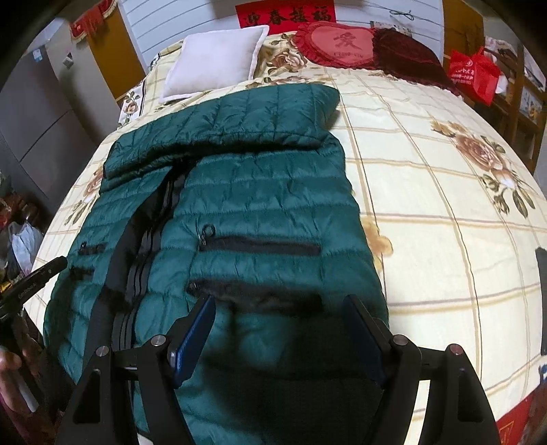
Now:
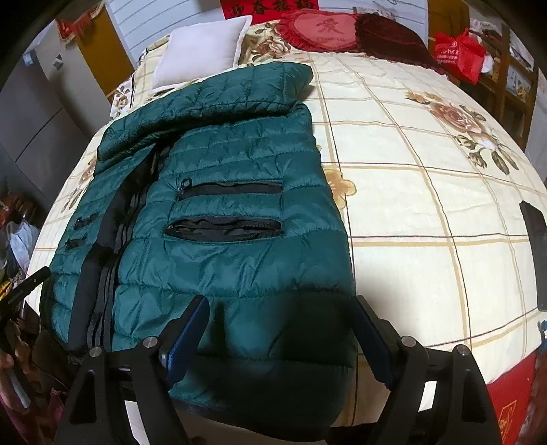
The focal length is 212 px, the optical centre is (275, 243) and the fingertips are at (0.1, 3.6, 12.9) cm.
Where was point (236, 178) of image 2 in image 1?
[268, 234]
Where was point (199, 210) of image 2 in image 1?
[226, 269]
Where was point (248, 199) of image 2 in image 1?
[284, 263]
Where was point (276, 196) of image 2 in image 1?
[315, 262]
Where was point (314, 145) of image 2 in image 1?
[350, 194]
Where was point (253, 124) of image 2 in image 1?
[281, 159]
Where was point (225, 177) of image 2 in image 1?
[255, 231]
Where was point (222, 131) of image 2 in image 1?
[246, 163]
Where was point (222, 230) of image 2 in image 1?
[256, 300]
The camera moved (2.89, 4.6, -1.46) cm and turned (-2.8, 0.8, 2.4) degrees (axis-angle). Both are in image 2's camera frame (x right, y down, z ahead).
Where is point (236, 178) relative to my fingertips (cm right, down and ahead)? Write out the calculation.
Same point in image 1: (268, 234)
Lens distortion: small
With the camera's turn undone = (268, 234) rotated by (2.8, -0.8, -2.4) degrees = (264, 224)
Shift in y = 224 - 178 = 46 px
Pixels from centre = 224 - 243 = -19 px
Depth = (focal length · move down - pixels from centre · move ahead) / shift = (212 · 4.6 - (-19) · (-1.46)) / 46 = (975.2 - 27.74) / 46 = 947.46 / 46 = 20.6 cm
Right of the camera ≈ -4.0 cm
Down from the camera ≈ -6.5 cm
Offset = (right, down, depth) - fingertips = (-4.0, -6.5, 20.6) - (0.1, 3.6, 12.9) = (-4.1, -10.1, 7.7) cm
Would closing now pinch that exact spot? no
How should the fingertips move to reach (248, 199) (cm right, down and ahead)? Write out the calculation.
Same point in image 1: (284, 263)
Lens distortion: small
With the camera's turn undone = (284, 263) rotated by (2.8, -0.8, -2.4) degrees = (282, 252)
Shift in y = 252 - 199 = 53 px
Pixels from centre = 252 - 243 = 9 px
Depth = (focal length · move down - pixels from centre · move ahead) / shift = (212 · 4.6 - 9 · (-1.46)) / 53 = (975.2 - (-13.14)) / 53 = 988.34 / 53 = 18.6 cm
Right of the camera = (x - centre x) · depth / focal length = (248 - 275) · 18.6 / 212 = -2.4 cm
Down from the camera = (y - centre y) · depth / focal length = (199 - 243) · 18.6 / 212 = -3.9 cm
Offset = (right, down, depth) - fingertips = (-2.4, -3.9, 18.6) - (0.1, 3.6, 12.9) = (-2.5, -7.5, 5.7) cm
Would closing now pinch that exact spot? no
